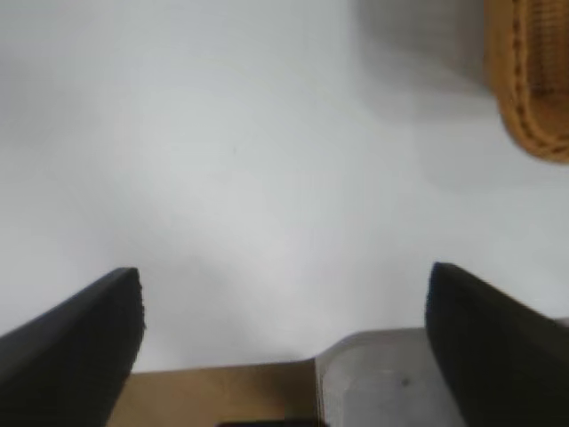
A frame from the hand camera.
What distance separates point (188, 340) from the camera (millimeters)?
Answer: 259 millimeters.
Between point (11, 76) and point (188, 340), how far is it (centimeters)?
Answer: 16.4 centimeters.
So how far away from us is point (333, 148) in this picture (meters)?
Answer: 0.234 meters.
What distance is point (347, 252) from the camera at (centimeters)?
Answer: 24.8 centimeters.
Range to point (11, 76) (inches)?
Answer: 8.9 inches.
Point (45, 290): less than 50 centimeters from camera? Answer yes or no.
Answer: Yes.
